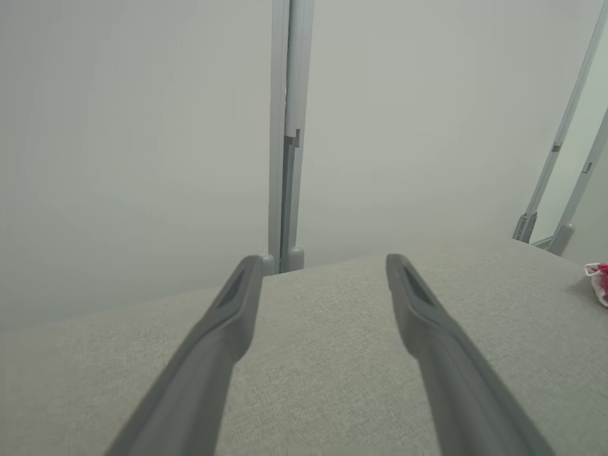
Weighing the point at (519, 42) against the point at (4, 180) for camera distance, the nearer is the point at (4, 180).
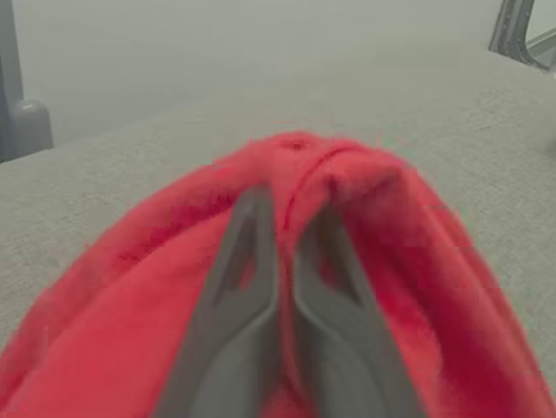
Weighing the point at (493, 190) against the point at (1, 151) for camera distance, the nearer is the point at (493, 190).
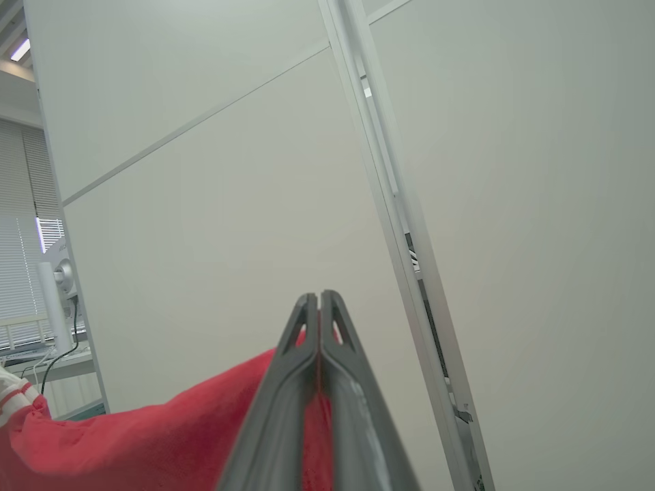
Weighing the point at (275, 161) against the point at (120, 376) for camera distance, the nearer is the point at (275, 161).
